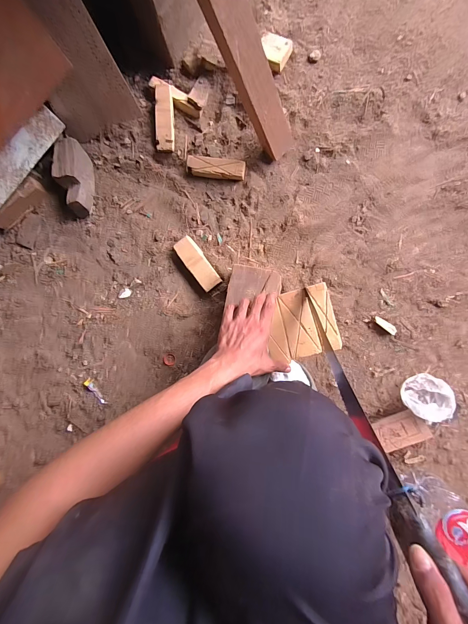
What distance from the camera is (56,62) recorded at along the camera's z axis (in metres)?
0.47

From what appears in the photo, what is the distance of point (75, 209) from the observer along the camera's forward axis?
0.60m

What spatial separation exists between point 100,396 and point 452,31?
3.483 ft

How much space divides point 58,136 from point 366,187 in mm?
659

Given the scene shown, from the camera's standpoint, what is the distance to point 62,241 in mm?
644

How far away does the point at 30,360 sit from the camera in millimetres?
644

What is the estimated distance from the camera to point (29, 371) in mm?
643

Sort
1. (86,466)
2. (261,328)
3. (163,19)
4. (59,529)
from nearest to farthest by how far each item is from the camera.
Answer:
(59,529), (86,466), (261,328), (163,19)

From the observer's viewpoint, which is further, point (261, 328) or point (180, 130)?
point (180, 130)

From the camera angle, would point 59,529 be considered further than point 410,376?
No

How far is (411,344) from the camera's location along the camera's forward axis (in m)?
0.60

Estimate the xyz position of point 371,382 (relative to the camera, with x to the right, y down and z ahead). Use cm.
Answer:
(30.2, 15.4, 61.9)

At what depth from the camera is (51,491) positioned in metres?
0.25

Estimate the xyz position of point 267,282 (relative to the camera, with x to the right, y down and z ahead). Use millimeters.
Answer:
(66, -58, 559)

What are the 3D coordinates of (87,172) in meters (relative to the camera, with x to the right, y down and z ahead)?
(-0.320, -0.306, 0.624)

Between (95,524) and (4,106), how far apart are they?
0.61m

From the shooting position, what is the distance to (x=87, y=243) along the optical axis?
64.5 centimetres

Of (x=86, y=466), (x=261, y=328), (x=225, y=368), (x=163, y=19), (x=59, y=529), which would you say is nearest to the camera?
(x=59, y=529)

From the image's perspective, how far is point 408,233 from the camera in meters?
0.61

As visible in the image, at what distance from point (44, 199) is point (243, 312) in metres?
0.53

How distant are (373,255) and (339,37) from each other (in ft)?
1.51

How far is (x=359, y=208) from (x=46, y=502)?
2.276 ft
